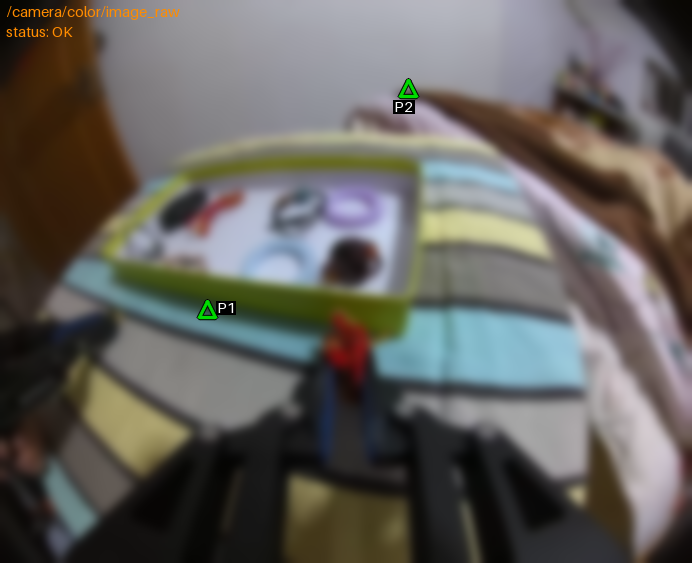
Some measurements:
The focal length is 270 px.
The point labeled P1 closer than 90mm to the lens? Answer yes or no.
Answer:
No
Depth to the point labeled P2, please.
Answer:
1070mm
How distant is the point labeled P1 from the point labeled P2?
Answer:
1471mm
